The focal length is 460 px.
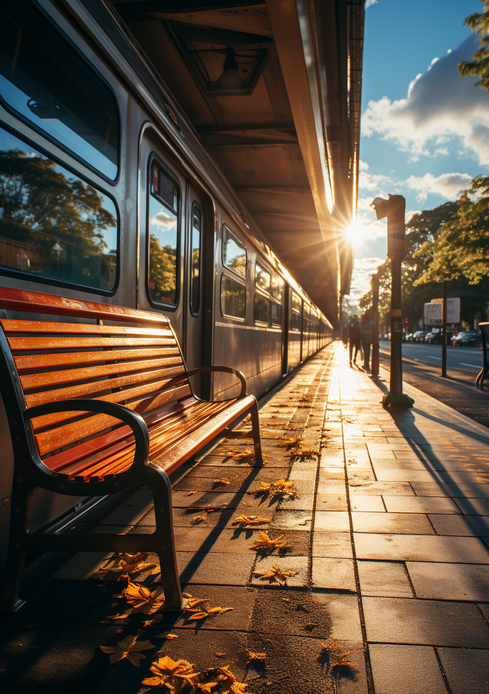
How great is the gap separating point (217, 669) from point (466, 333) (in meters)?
46.3

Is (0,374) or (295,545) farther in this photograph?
(295,545)

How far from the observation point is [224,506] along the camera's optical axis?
280 centimetres

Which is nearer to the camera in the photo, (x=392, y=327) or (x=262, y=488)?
(x=262, y=488)

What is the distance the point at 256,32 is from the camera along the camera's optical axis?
3727 mm

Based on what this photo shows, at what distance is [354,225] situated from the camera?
10.9 meters

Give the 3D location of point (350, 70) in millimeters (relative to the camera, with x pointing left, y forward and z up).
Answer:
(-1105, 4836, 2889)

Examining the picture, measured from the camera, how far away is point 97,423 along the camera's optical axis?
2.21 m

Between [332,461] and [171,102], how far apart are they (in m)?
3.07

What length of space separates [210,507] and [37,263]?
66.5 inches

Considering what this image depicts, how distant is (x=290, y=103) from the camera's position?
4391 mm

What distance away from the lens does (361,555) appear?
2.20m

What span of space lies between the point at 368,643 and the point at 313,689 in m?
0.29

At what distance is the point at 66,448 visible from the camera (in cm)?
232

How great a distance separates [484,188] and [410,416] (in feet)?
63.8

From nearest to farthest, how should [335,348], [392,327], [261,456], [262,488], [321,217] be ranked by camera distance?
1. [262,488]
2. [261,456]
3. [392,327]
4. [321,217]
5. [335,348]

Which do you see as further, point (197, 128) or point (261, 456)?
point (197, 128)

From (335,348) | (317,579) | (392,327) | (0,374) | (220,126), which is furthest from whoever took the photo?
(335,348)

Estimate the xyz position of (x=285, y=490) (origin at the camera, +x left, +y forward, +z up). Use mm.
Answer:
(-275, 3104, -960)

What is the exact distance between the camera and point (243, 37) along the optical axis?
4.10 meters

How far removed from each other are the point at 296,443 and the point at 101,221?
9.24 ft

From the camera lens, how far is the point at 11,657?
1.51 meters

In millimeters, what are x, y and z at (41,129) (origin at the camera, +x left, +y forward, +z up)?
(847, 1935, 909)
